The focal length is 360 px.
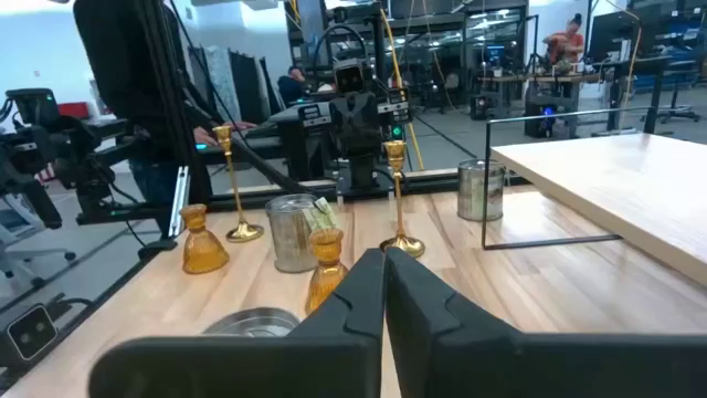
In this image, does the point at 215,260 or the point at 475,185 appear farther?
the point at 475,185

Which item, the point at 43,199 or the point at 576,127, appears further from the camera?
the point at 576,127

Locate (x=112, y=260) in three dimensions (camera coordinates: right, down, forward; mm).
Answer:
(-1781, 439, 2651)

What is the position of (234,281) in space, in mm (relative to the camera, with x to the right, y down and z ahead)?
(-161, 110, 495)

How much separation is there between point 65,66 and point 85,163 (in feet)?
16.717

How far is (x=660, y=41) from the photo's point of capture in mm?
3693

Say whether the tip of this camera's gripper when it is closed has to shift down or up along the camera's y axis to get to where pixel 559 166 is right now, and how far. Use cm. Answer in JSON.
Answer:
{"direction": "up", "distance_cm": 5.4}

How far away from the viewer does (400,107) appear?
56.8 cm

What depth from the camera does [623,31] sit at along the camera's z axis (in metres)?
3.802

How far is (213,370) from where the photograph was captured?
0.035 metres

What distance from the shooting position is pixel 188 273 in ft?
1.738

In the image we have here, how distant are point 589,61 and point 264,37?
169.19 inches

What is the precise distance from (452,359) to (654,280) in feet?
1.593

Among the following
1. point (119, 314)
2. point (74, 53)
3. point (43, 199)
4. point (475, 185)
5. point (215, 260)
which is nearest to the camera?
point (119, 314)

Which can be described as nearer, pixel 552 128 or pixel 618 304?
pixel 618 304

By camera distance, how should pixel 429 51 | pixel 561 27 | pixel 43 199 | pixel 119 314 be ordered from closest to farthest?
pixel 119 314
pixel 43 199
pixel 561 27
pixel 429 51

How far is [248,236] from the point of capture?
626 millimetres

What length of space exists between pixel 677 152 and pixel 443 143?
5.043m

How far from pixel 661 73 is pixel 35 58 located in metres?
7.137

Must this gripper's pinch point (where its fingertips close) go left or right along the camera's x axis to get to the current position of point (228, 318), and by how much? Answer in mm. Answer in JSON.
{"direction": "left", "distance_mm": 101}

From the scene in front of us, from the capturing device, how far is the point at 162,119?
91.1cm

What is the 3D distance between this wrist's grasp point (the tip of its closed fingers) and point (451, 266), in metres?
0.391

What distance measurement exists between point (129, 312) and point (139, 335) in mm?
62

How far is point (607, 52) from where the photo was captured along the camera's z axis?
158.28 inches

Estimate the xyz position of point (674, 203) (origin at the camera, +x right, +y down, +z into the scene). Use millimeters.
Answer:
(226, 2, 248)

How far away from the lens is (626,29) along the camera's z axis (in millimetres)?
3774

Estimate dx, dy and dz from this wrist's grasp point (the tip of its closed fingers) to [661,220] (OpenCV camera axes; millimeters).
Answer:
(185, -7, 114)
